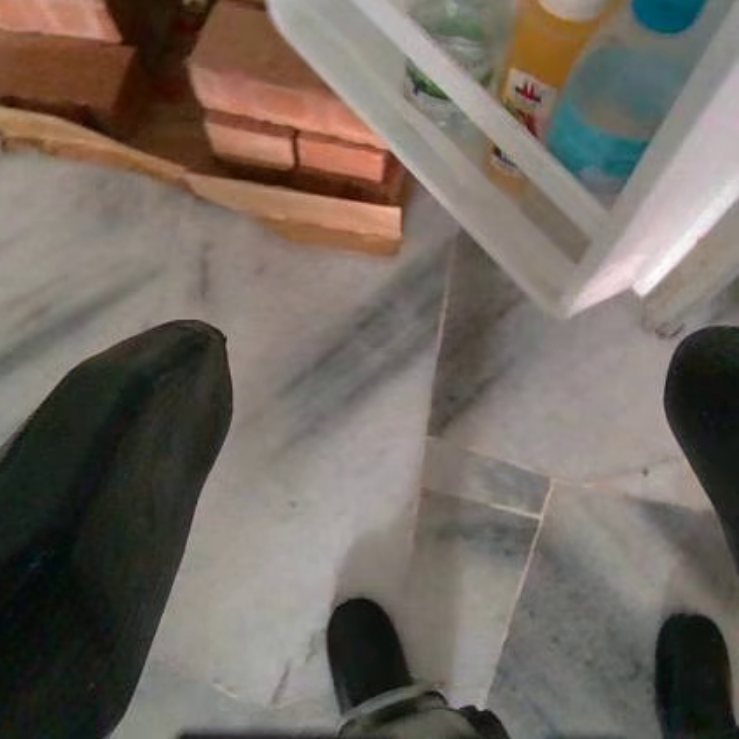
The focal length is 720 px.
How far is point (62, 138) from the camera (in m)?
0.804
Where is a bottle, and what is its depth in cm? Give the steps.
Position in the image: (565, 6)
Endpoints: (518, 10), (582, 47)
Size in the image = √((582 - 518)² + (47 - 10)²) = 74 px
True size ≈ 4.0 cm
Depth = focal length · true size / size in the image = 720 · 4.0 / 74 = 38.9 cm
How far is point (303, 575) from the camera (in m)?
0.677
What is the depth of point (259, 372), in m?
0.748
